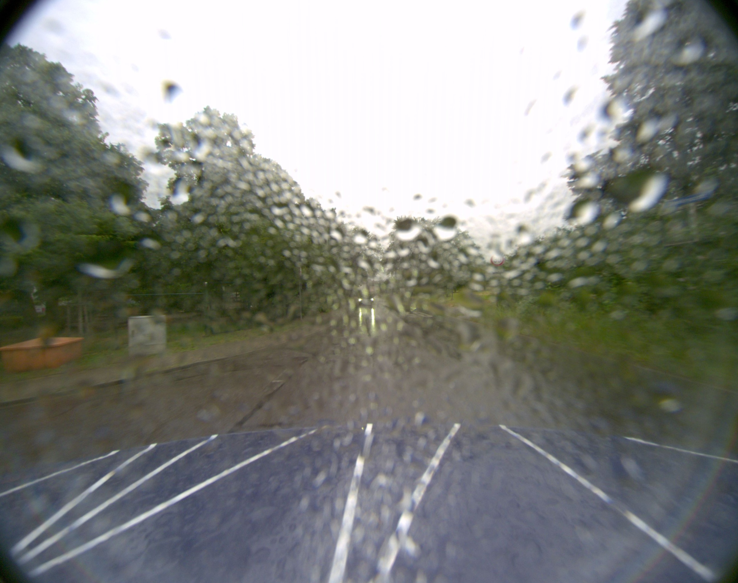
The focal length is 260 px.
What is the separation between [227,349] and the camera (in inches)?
326

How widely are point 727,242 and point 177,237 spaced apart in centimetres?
2190

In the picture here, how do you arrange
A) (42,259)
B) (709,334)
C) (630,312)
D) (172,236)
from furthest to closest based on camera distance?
(172,236) → (42,259) → (630,312) → (709,334)

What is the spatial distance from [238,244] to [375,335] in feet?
30.6

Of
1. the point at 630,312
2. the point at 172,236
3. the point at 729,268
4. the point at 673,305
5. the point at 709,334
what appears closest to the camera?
the point at 729,268

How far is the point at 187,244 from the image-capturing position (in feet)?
47.9

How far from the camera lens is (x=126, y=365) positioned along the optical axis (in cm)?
719

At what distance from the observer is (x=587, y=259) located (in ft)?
28.9

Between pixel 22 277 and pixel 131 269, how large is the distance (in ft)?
12.7

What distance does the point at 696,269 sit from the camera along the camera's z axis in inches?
196

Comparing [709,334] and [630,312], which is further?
[630,312]

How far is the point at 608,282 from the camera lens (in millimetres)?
7707

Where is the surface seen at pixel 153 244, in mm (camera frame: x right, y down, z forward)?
(-13161, -3012, 15752)

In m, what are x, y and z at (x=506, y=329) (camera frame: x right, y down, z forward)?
(4.86, 1.26, 9.25)

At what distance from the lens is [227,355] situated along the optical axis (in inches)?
301

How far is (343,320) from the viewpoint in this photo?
1510 centimetres

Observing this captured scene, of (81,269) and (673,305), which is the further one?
(81,269)

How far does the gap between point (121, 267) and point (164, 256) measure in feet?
19.4

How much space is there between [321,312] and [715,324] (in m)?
15.6

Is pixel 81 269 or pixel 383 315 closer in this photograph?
pixel 81 269

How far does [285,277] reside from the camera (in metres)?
12.0

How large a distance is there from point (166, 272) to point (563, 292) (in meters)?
18.5

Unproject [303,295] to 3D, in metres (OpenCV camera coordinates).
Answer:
(-3.25, 0.04, 12.49)
